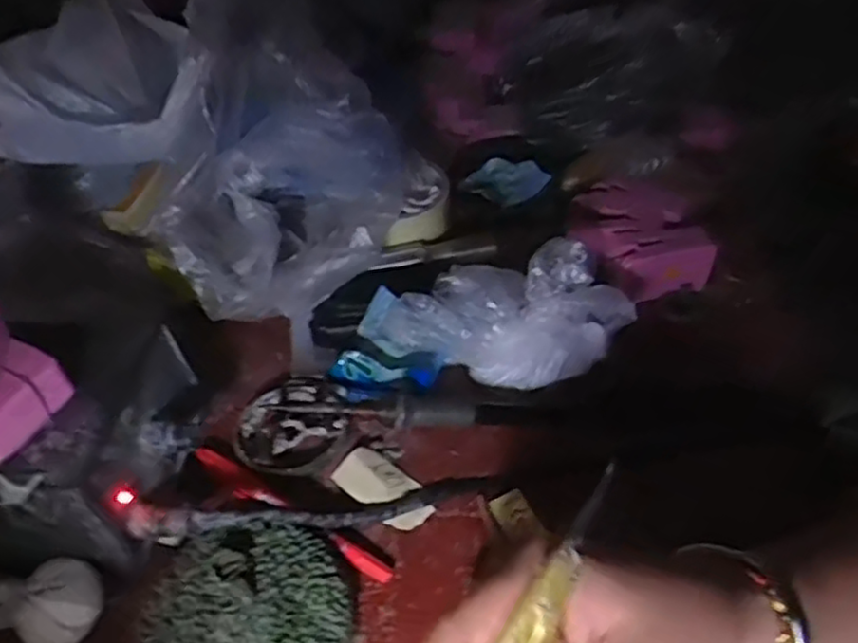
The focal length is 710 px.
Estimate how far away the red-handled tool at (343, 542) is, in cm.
40.4
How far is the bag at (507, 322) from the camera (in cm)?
46.7
